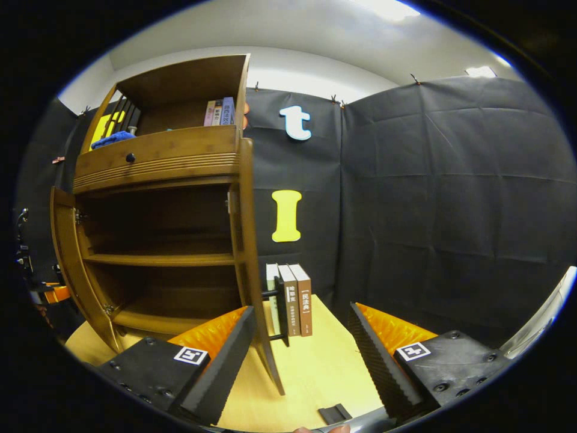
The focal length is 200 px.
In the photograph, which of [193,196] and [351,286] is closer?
[193,196]

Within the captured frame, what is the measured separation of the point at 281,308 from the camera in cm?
25.9

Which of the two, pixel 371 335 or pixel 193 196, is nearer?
pixel 371 335

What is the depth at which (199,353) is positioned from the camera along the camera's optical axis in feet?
0.20

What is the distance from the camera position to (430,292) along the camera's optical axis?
444 mm

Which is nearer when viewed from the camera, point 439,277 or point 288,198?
point 439,277

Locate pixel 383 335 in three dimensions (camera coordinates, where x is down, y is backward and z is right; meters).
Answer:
(0.074, -0.077, 0.051)

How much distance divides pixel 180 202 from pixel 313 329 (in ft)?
1.66

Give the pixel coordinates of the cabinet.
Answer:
(158,162)

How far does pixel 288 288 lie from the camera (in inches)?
9.91

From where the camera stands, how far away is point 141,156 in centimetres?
24.5

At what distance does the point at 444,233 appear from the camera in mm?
428

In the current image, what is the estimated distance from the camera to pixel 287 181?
2.363 feet

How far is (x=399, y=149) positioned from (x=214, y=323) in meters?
0.72

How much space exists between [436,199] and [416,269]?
0.26m

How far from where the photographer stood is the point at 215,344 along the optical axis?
78 mm

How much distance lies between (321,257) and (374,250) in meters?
0.23

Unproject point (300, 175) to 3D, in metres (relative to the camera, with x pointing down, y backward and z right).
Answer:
(-0.184, -0.740, 0.048)
